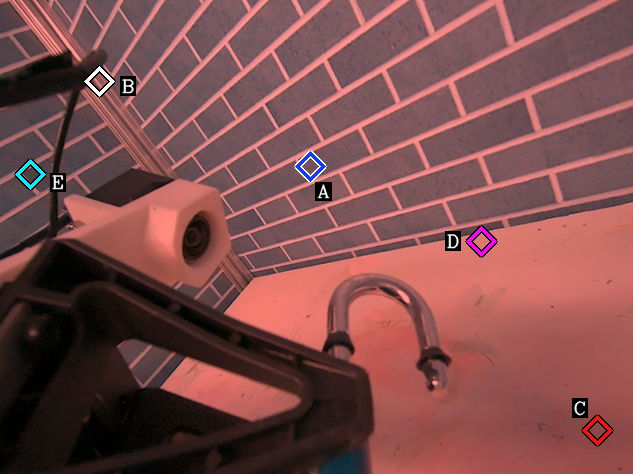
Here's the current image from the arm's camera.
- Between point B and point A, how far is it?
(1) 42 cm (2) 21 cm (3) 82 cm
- 1
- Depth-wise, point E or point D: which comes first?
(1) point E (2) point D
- 2
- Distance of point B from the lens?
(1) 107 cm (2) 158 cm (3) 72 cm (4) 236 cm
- 3
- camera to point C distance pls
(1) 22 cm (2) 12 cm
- 1
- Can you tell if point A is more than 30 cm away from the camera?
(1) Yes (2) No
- 1
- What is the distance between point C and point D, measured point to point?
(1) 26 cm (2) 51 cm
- 1
